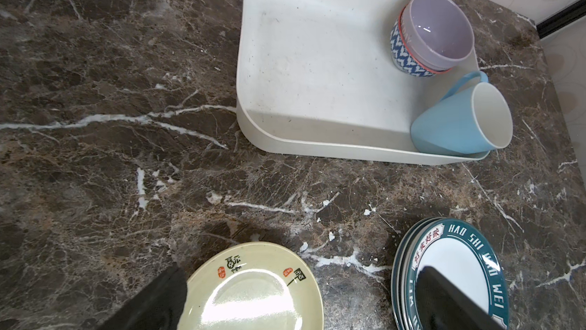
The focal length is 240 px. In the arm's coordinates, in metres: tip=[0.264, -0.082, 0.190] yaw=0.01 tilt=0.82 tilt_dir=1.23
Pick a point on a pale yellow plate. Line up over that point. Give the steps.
Pale yellow plate: at (252, 307)
Spot straight below the gripper: (243, 248)
Offset right in the image ≈ 0.015 m
Offset up in the image ≈ -0.054 m
Image right, in the arm's axes = (cos(yaw), sin(yaw)) = (cos(0.01), sin(0.01)) = (1.000, 0.010)
Image up, in the arm's axes = (-sin(yaw), cos(yaw)) = (-0.010, 1.000)
Move = offset right × image right + offset up × image up = 0.015 × (1.000, 0.010) + (-0.054) × (-0.010, 1.000) = (0.016, -0.054) m
Goal = tip + move = (0.264, -0.082) + (0.016, -0.054) = (0.280, -0.136) m
Distance to move = √(0.016² + (-0.054)²) = 0.056 m
Lined up already (within 0.02 m)? 0.056 ≥ 0.02, so no
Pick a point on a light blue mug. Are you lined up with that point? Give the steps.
Light blue mug: at (466, 125)
Spot straight below the gripper: (243, 248)
Offset right in the image ≈ 0.253 m
Offset up in the image ≈ 0.128 m
Image right, in the arm's axes = (cos(yaw), sin(yaw)) = (cos(0.01), sin(0.01)) = (1.000, 0.010)
Image up, in the arm's axes = (-sin(yaw), cos(yaw)) = (-0.010, 1.000)
Move = offset right × image right + offset up × image up = 0.253 × (1.000, 0.010) + 0.128 × (-0.010, 1.000) = (0.252, 0.131) m
Goal = tip + move = (0.264, -0.082) + (0.252, 0.131) = (0.516, 0.049) m
Distance to move = √(0.252² + 0.131²) = 0.284 m
Lined up (within 0.02 m)? 0.284 ≥ 0.02, so no
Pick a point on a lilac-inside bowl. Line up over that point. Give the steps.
Lilac-inside bowl: at (438, 35)
Spot straight below the gripper: (243, 248)
Offset right in the image ≈ 0.292 m
Offset up in the image ≈ 0.296 m
Image right, in the arm's axes = (cos(yaw), sin(yaw)) = (cos(0.01), sin(0.01)) = (1.000, 0.010)
Image up, in the arm's axes = (-sin(yaw), cos(yaw)) = (-0.010, 1.000)
Move = offset right × image right + offset up × image up = 0.292 × (1.000, 0.010) + 0.296 × (-0.010, 1.000) = (0.289, 0.299) m
Goal = tip + move = (0.264, -0.082) + (0.289, 0.299) = (0.553, 0.217) m
Distance to move = √(0.289² + 0.299²) = 0.416 m
Lined up already (within 0.02 m)? 0.416 ≥ 0.02, so no
